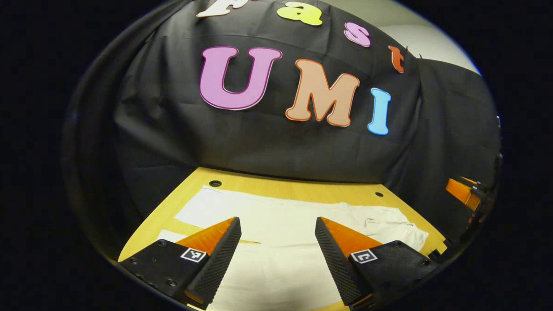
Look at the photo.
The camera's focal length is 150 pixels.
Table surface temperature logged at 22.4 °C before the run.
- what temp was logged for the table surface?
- The table surface was logged at 22.4 °C.
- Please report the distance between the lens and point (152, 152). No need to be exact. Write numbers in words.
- Five hundred thirty-two millimetres
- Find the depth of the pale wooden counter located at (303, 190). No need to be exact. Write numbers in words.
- Six hundred ten millimetres
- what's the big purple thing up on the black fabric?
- It's a cutout of the letter U.
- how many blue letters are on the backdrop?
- Just one.
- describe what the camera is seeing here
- A fisheye view past two black and orange gripper fingers of a wooden table with white cloth on it, in front of a black curtain with colorful letters.
